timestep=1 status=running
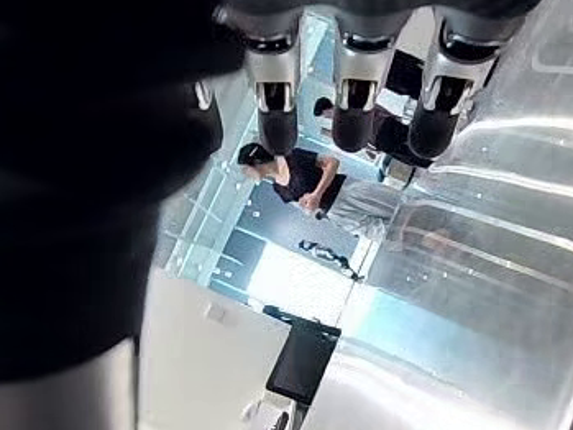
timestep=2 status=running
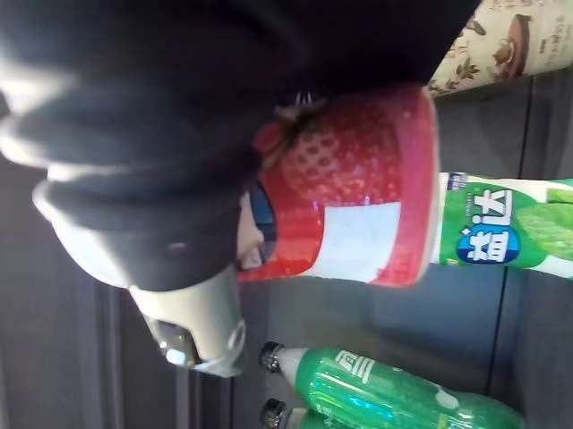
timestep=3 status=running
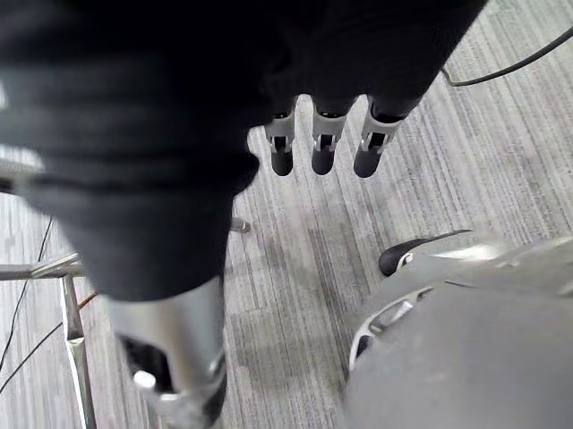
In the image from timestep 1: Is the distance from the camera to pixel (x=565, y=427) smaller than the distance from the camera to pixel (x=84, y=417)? No.
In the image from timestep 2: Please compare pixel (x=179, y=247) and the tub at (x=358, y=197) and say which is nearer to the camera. Pixel (x=179, y=247).
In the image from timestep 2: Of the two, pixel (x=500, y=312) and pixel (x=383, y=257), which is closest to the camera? Pixel (x=383, y=257).
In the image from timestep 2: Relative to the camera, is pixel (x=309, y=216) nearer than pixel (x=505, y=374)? Yes.
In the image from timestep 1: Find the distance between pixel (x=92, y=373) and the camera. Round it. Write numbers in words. Seven centimetres.
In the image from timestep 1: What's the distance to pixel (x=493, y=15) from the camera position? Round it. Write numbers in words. Ten centimetres.
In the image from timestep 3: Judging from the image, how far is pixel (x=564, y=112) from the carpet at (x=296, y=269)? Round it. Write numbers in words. Fifty-nine centimetres.
